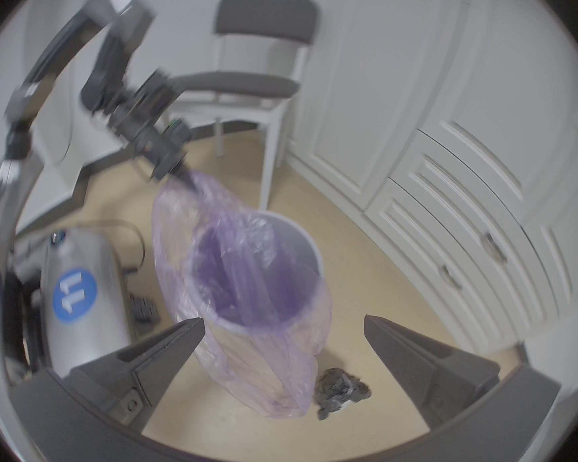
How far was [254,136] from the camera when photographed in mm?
1094

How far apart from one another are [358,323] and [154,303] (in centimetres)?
56.7

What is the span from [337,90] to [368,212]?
476mm

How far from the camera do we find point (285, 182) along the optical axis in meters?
0.825

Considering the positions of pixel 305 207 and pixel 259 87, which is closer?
pixel 259 87

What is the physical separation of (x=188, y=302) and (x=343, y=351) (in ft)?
1.422

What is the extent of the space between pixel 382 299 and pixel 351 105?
2.254 ft

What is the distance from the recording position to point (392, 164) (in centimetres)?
49.9

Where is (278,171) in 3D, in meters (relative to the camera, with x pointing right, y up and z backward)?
(-0.055, 0.308, -0.873)

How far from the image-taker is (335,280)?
55.4 cm

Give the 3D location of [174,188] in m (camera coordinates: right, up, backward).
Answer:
(-0.177, 0.067, -0.233)

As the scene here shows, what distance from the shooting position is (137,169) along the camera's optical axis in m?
0.690

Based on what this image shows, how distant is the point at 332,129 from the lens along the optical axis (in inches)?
24.16

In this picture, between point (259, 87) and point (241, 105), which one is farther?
point (241, 105)

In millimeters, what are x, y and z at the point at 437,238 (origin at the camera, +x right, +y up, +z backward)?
(483, -24, -462)

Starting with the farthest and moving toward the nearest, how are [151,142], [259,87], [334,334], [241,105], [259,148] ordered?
[259,148], [334,334], [241,105], [259,87], [151,142]

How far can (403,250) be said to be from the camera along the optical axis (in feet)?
1.912

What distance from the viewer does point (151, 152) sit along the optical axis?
0.661 ft

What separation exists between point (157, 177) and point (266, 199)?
15.38 inches

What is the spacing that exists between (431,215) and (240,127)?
1.215 metres

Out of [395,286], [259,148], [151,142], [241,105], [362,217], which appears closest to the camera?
[151,142]

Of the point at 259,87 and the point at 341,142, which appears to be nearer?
the point at 259,87

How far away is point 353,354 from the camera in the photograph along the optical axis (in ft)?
1.347
